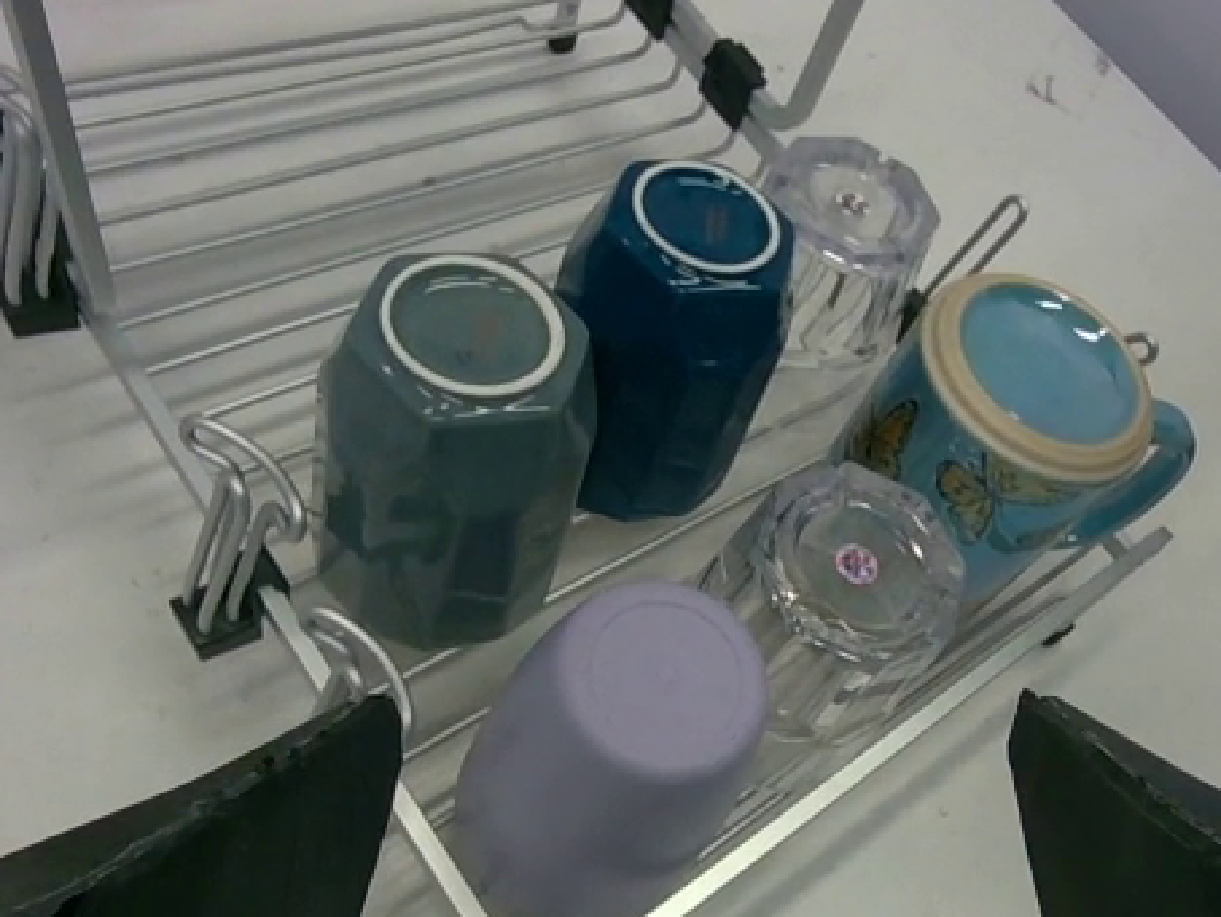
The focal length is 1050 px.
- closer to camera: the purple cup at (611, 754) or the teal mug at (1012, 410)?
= purple cup
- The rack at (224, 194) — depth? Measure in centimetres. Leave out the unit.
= 45.9
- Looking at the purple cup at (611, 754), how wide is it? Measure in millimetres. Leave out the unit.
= 63
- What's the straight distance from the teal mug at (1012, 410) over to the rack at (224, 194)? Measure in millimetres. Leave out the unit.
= 363
